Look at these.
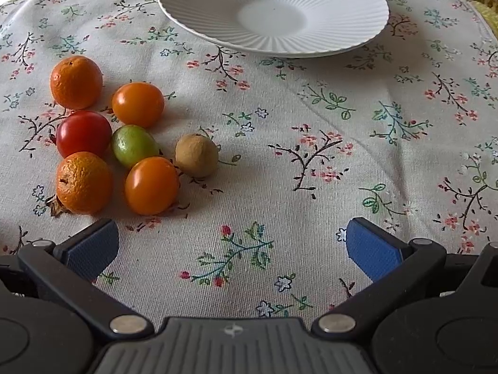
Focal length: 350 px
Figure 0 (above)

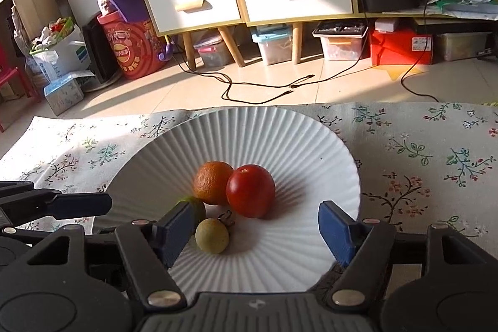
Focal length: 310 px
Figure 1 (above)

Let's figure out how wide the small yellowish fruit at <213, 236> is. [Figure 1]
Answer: Looks like 26 mm.
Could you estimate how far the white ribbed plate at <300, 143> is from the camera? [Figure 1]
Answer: 259 mm from the camera.
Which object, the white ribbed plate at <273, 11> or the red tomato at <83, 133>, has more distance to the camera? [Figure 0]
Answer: The more distant is the white ribbed plate.
